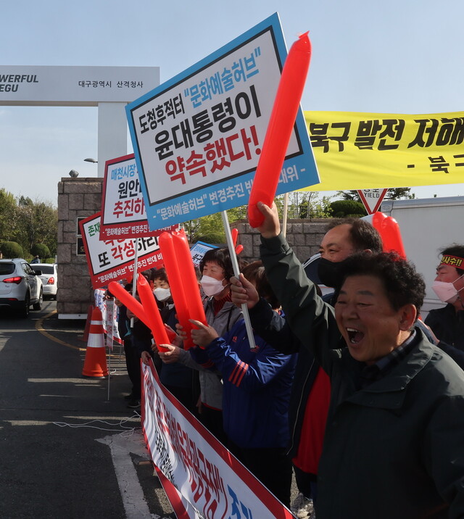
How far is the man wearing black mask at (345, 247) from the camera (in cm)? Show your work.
Edges: (370, 224), (319, 278)
Actual size ≈ 34.3 cm
Size in the image = sqrt((370 - 319)^2 + (278 - 224)^2) = 74 px
Focal length ≈ 540 px
Distance = focal length * actual size / size in the image = 540 * 34.3 / 74 = 250.3 cm
